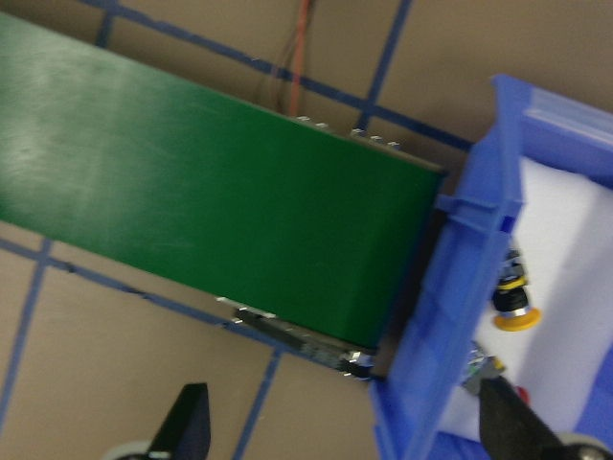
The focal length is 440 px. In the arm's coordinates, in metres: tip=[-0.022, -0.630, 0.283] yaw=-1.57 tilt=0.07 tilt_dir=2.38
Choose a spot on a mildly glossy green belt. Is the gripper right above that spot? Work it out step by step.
Mildly glossy green belt: at (135, 165)
Going straight down, the gripper lands at: (336, 271)
Error right in the picture ~ -0.150 m
Error up in the picture ~ 0.083 m
Picture right, in the arm's axes = (cos(yaw), sin(yaw)) = (cos(-1.57), sin(-1.57)) = (0.001, -1.000)
Picture up, in the arm's axes = (-sin(yaw), cos(yaw)) = (1.000, 0.001)
Move = error right * picture right + error up * picture up = -0.150 * (0.001, -1.000) + 0.083 * (1.000, 0.001) = (0.083, 0.150) m
Goal = tip + move = (-0.022, -0.630) + (0.083, 0.150) = (0.061, -0.480) m
Distance to move = sqrt(0.083**2 + 0.150**2) = 0.171 m
Lined up (within 0.02 m)? 0.171 >= 0.02, so no
